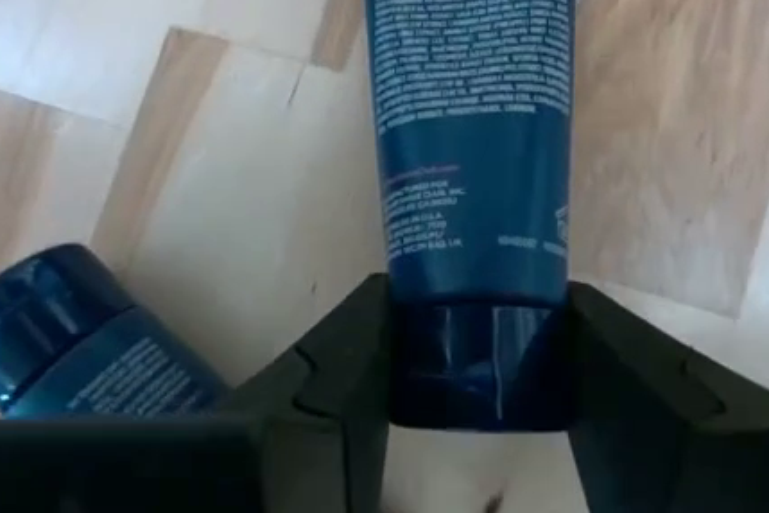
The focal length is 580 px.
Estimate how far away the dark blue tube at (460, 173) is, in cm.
10.1
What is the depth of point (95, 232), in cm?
12.9
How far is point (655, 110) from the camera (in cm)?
11.6
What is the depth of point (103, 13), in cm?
13.6
